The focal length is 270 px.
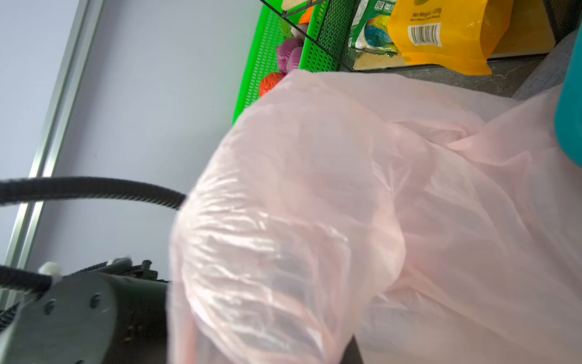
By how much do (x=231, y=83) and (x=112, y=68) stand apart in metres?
0.231

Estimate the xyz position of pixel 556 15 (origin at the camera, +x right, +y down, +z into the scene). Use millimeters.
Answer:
(222, -131, 193)

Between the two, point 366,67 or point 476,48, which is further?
point 366,67

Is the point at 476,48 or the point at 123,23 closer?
the point at 476,48

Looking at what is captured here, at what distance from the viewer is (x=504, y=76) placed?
0.262 metres

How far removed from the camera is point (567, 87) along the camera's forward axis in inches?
5.49

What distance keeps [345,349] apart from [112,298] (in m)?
0.126

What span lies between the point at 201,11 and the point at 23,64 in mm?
324

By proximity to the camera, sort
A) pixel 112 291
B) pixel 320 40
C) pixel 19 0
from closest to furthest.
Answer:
pixel 112 291, pixel 320 40, pixel 19 0

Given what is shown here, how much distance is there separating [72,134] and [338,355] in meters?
0.695

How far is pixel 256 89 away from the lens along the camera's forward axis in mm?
651

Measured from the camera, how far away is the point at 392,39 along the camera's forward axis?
0.325 metres

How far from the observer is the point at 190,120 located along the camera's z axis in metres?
0.681

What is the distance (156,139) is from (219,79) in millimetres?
194

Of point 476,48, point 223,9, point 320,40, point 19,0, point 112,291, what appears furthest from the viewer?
point 223,9

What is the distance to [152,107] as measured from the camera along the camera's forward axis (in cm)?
64.2

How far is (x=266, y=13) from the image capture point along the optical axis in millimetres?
648

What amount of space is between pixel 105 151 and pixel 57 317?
1.831ft

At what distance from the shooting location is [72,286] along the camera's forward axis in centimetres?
15.9

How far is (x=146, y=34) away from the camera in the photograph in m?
0.600

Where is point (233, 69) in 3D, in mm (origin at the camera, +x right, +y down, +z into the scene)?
(-136, -262, 690)

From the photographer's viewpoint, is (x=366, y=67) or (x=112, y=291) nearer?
(x=112, y=291)

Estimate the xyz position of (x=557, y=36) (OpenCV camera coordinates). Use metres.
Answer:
(0.232, -0.119, 0.201)
